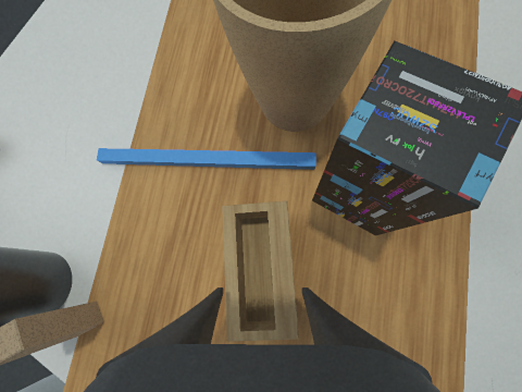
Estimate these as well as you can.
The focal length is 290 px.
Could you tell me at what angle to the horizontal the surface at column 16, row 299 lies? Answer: Roughly 87 degrees.
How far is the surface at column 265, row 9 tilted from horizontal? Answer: Roughly 83 degrees.
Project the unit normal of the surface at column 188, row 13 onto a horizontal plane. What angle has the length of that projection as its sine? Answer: Roughly 0 degrees.
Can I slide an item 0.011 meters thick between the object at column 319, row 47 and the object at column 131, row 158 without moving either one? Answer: Yes.
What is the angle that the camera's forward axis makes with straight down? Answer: Roughly 13 degrees.
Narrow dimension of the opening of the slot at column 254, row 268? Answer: Roughly 0.020 meters.
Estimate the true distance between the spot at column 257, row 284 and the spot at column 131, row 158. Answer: Roughly 0.147 meters.
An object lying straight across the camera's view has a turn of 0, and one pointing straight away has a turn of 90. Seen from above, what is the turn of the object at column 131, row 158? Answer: Roughly 3 degrees.
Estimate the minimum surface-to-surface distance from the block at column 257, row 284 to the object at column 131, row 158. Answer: Roughly 0.037 meters.
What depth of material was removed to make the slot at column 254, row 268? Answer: Roughly 0.027 meters.
